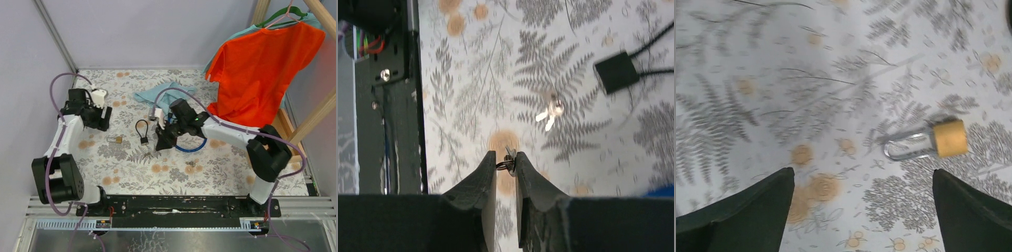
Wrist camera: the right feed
How far ahead of the fingertips is the brass padlock at pixel column 949, row 137, measured along the gripper's pointing direction? Answer: 6.9 cm
L/R offset to the brass padlock at pixel column 949, row 137 from the tips? Answer: 7.3 cm right
